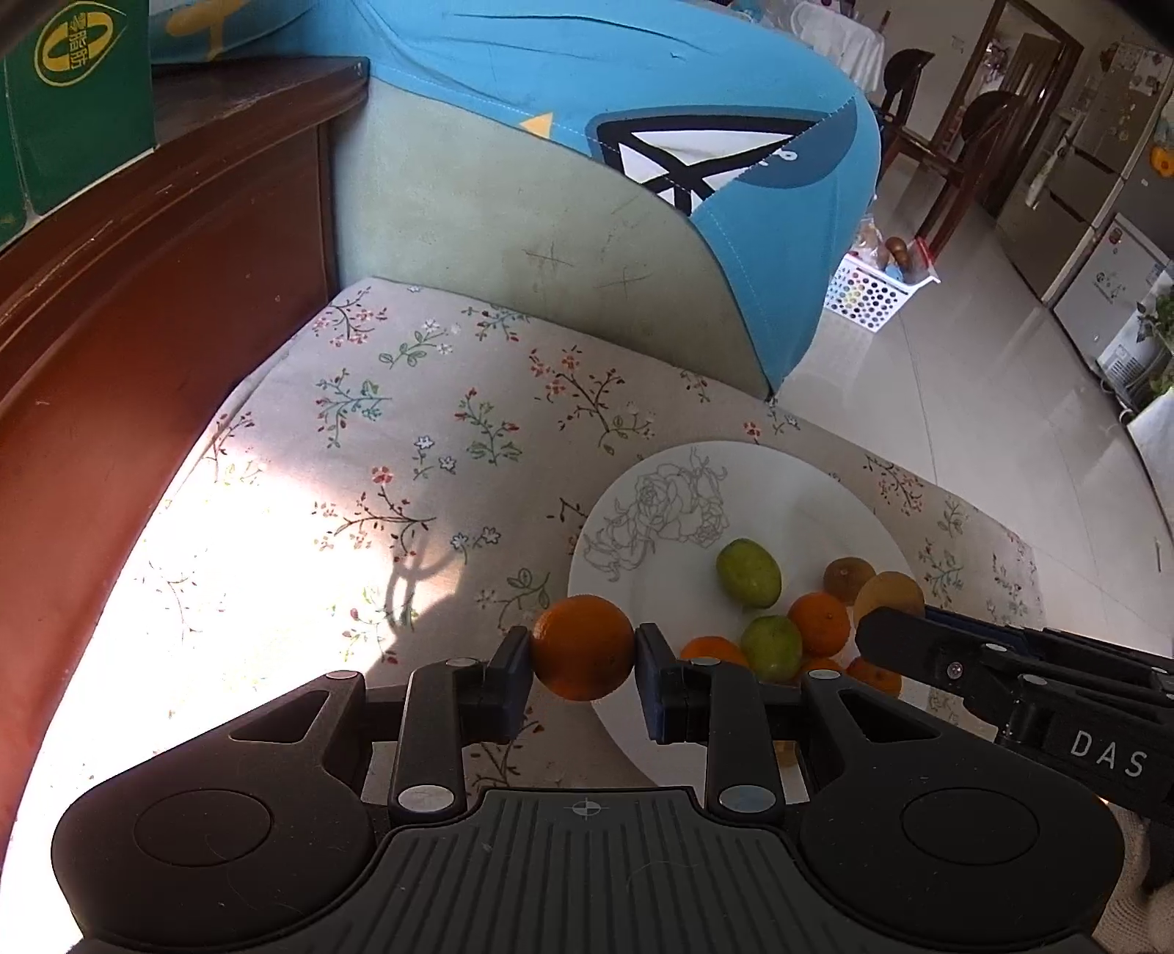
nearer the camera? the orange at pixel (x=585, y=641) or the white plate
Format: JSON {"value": "orange"}
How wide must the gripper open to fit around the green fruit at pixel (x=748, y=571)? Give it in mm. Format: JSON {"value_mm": 36}
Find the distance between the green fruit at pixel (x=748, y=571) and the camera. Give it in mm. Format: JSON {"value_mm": 248}
